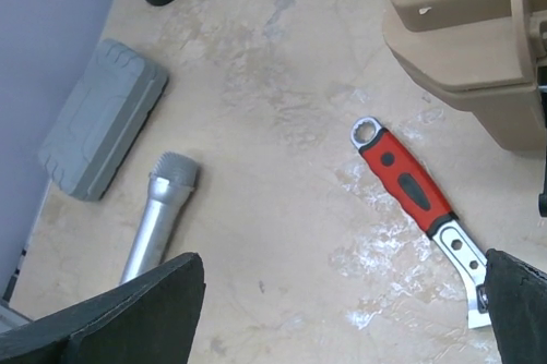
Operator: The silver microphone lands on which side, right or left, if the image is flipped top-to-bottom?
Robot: Left
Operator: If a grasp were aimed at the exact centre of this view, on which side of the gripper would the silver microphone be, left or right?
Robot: Left
